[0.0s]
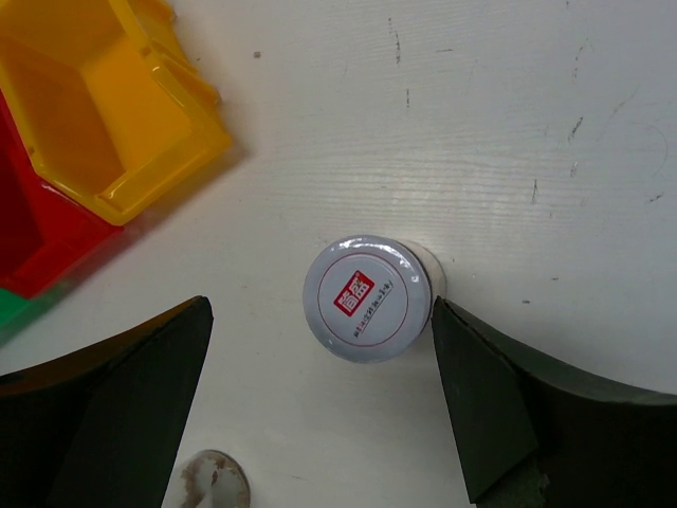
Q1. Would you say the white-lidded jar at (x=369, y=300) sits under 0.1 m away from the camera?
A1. no

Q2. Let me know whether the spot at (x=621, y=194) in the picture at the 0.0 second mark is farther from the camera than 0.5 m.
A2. no

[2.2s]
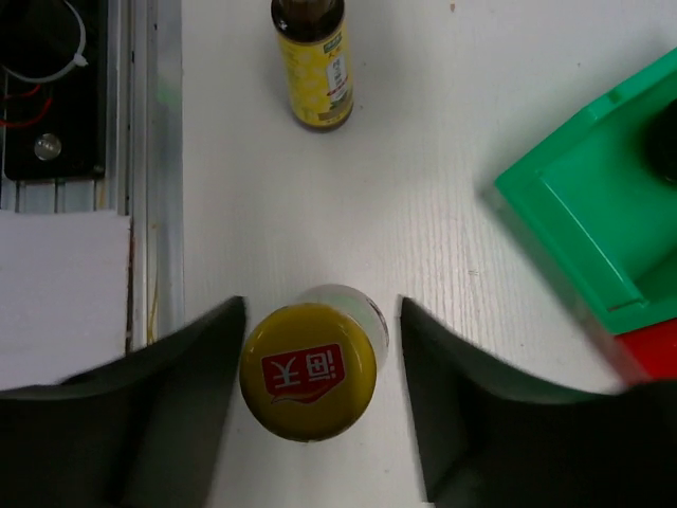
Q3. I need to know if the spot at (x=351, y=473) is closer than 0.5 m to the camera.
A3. yes

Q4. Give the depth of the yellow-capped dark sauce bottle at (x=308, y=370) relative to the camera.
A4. 0.10 m

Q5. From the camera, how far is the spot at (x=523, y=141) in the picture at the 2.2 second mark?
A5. 0.29 m

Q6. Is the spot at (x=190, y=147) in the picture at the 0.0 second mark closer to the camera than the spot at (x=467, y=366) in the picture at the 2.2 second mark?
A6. no

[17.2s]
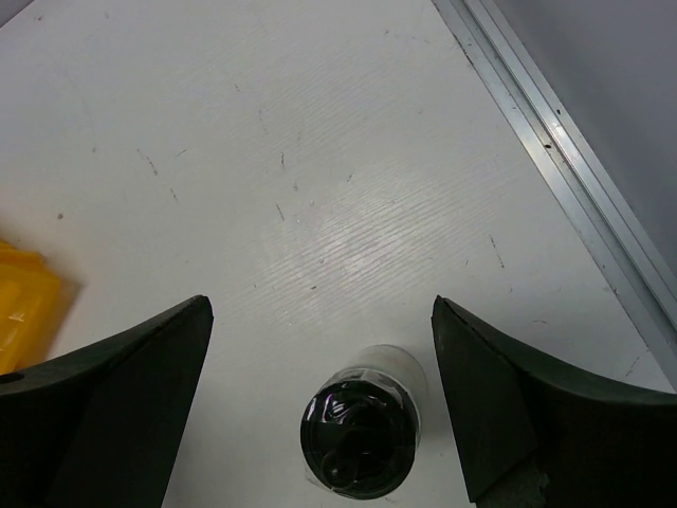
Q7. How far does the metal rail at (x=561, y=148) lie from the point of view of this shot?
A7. 0.32 m

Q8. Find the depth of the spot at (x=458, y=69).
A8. 0.32 m

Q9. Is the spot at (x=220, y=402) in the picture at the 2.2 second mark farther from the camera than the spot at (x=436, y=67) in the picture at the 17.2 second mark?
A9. no

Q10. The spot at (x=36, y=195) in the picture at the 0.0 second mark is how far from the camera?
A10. 0.40 m

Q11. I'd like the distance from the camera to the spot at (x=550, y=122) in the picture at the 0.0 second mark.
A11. 0.25 m

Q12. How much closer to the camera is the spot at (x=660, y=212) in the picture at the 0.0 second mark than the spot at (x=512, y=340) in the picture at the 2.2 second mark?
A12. 0.04 m

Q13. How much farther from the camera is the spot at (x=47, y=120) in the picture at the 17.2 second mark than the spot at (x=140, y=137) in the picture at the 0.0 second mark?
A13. 0.05 m

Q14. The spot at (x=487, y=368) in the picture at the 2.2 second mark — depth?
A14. 0.09 m

